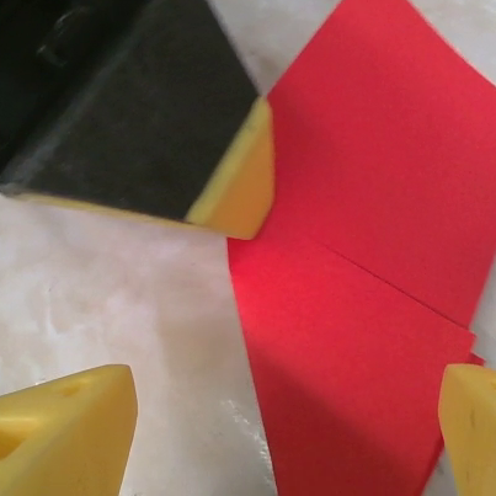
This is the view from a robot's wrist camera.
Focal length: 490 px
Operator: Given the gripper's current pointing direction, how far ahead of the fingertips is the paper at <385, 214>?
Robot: 8.2 centimeters
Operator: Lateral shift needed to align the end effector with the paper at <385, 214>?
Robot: Right by 3.4 centimeters
